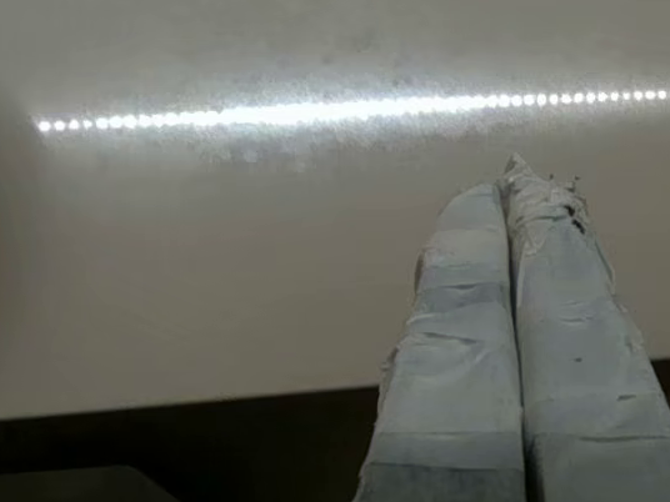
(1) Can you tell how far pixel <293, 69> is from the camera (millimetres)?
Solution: about 258 millimeters
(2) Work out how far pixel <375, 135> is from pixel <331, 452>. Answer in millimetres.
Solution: about 826 millimeters
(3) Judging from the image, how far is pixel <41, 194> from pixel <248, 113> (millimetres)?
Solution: about 66 millimeters
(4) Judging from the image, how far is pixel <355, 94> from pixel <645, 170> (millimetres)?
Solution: about 98 millimeters
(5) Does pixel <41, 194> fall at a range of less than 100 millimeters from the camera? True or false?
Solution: false
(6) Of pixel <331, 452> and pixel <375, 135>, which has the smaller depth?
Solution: pixel <375, 135>
